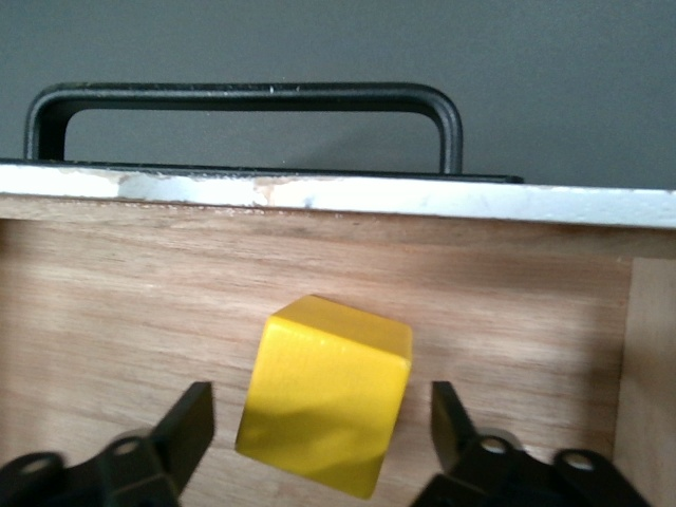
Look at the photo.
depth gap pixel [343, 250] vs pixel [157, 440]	6 centimetres
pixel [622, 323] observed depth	16 centimetres
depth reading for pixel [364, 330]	15 centimetres
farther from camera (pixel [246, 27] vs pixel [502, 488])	Pixel [246, 27]
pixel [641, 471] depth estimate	15 centimetres
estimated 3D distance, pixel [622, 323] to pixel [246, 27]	28 centimetres
